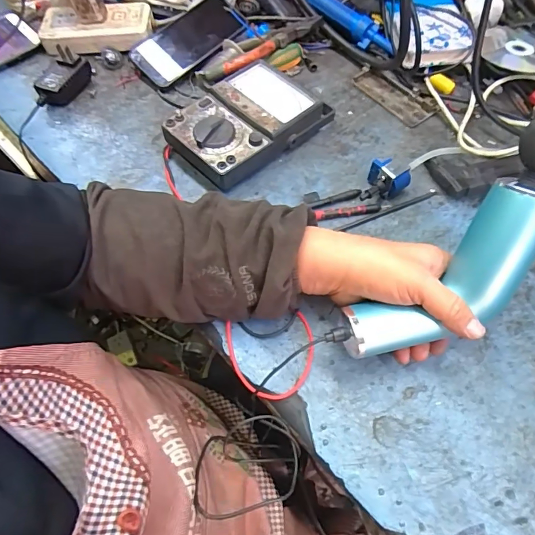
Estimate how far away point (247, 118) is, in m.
0.489
